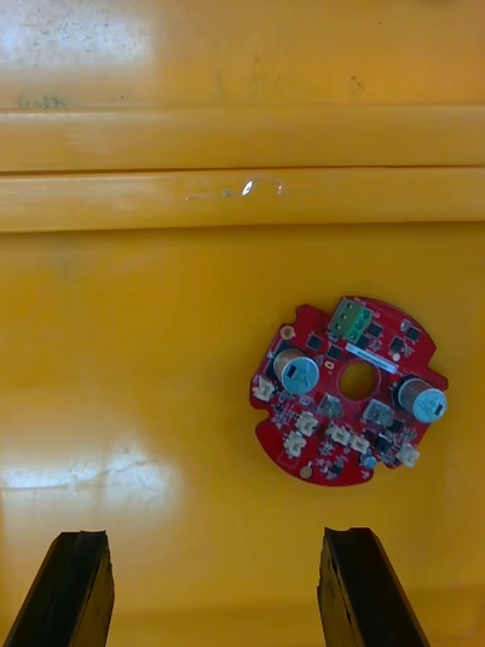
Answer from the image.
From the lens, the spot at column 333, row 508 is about two hundred fifty-nine millimetres away.
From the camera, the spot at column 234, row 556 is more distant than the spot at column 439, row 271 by forty-seven millimetres.
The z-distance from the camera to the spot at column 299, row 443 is two hundred sixteen millimetres.
